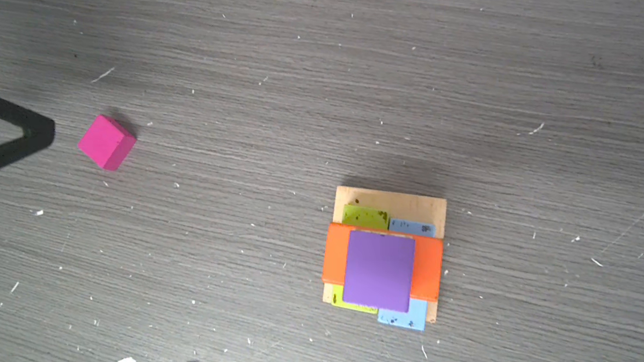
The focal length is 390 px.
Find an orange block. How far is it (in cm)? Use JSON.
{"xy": [429, 263], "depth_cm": 19.6}
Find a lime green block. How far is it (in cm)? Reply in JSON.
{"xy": [365, 214], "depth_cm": 25.0}
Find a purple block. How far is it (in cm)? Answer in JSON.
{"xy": [378, 271], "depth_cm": 17.2}
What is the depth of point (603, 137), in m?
0.259
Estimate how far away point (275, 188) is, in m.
0.292
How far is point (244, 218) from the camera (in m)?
0.293
